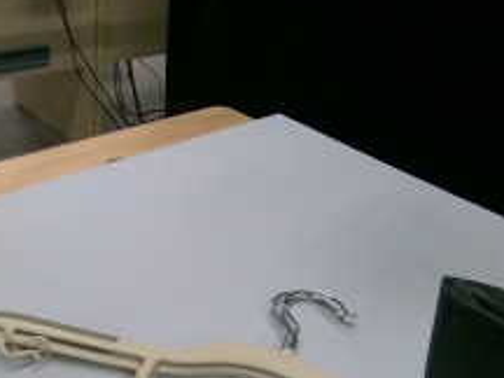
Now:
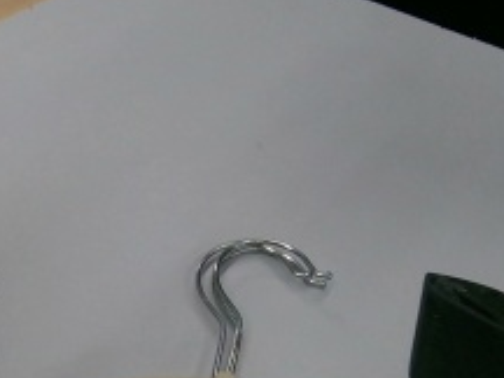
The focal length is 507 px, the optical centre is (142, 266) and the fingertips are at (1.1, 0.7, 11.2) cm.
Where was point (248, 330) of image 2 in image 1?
[302, 337]
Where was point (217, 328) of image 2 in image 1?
[283, 333]
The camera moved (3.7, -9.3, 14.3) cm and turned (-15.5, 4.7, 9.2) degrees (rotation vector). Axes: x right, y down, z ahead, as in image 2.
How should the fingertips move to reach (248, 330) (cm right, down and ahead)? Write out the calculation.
Match in image 1: (302, 337)
Lens distortion: small
With the camera's turn undone = (302, 337) rotated by (15.5, -4.7, -9.2) degrees = (256, 177)
Disparity in y = 177 - 330 = -153 px
Pixels from centre = 177 - 266 = -89 px
Depth = (focal length × move down - pixels from centre × move ahead) / disparity = (507 × (-9.3) - (-89) × 14.3) / (-153) = (-4715.1 - (-1272.7)) / (-153) = -3442.4 / (-153) = 22.5 cm
Right of the camera = (x - centre x) × depth / focal length = (248 - 142) × 22.5 / 507 = 4.7 cm
Down from the camera = (y - centre y) × depth / focal length = (330 - 266) × 22.5 / 507 = 2.8 cm
Offset = (right, down, depth) - fingertips = (4.7, 2.8, 22.5) - (1.1, 0.7, 11.2) = (3.6, 2.1, 11.3) cm
Between the fingers? no
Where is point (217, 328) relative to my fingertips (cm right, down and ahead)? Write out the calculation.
Match in image 1: (283, 333)
Lens distortion: small
With the camera's turn undone = (283, 333) rotated by (15.5, -4.7, -9.2) degrees = (238, 176)
Disparity in y = 176 - 328 = -152 px
Pixels from centre = 176 - 266 = -90 px
Depth = (focal length × move down - pixels from centre × move ahead) / disparity = (507 × (-9.3) - (-90) × 14.3) / (-152) = (-4715.1 - (-1287)) / (-152) = -3428.1 / (-152) = 22.6 cm
Right of the camera = (x - centre x) × depth / focal length = (217 - 142) × 22.6 / 507 = 3.3 cm
Down from the camera = (y - centre y) × depth / focal length = (328 - 266) × 22.6 / 507 = 2.8 cm
Offset = (right, down, depth) - fingertips = (3.3, 2.8, 22.6) - (1.1, 0.7, 11.2) = (2.2, 2.1, 11.4) cm
Between the fingers? no
